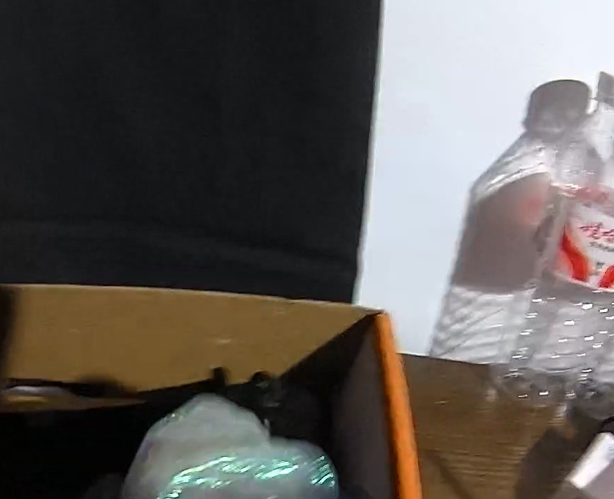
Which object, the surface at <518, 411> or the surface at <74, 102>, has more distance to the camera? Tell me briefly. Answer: the surface at <518, 411>
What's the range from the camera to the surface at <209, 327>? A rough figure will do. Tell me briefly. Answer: Somewhere near 218 millimeters.
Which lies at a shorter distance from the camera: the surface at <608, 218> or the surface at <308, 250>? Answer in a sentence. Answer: The surface at <308, 250> is in front.
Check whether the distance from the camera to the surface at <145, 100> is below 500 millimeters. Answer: Yes
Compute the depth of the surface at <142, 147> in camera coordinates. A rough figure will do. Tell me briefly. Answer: Estimated at 220 millimeters.
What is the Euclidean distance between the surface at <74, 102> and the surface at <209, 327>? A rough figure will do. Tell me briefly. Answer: Looks like 120 millimeters.
